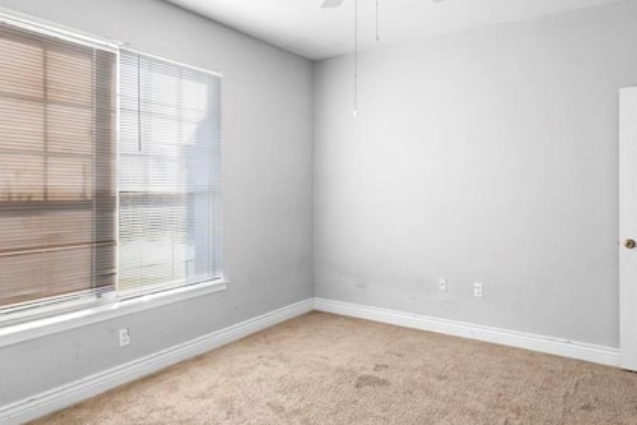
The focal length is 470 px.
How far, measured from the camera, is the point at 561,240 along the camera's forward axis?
12.4 feet

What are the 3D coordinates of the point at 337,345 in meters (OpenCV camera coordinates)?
(0.16, 1.12, 4.06)

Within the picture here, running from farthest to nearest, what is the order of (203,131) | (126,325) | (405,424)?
(203,131) → (126,325) → (405,424)

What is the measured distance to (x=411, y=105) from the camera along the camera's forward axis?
4458 mm

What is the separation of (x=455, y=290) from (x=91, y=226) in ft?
9.95

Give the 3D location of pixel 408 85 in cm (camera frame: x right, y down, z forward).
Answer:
(86, -121, 447)

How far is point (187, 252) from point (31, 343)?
127cm

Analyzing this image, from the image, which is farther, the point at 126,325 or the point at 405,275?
the point at 405,275

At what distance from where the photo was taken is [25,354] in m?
2.79

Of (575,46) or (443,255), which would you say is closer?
(575,46)

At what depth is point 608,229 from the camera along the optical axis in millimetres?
3565

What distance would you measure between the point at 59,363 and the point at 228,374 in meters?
1.08

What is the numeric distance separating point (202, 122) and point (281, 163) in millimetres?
1027

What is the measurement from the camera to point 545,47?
3.76 m

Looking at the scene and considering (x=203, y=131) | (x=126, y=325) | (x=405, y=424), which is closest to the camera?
(x=405, y=424)

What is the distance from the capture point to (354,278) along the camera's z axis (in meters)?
4.93

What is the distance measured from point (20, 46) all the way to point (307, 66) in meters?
2.84

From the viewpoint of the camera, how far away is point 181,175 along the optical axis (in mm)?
3764

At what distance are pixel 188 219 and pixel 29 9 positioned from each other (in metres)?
1.77

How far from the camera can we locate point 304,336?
431cm

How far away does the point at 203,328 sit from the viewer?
3.94 meters

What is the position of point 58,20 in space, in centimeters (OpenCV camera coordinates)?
(-159, -118, 290)

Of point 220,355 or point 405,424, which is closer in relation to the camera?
point 405,424
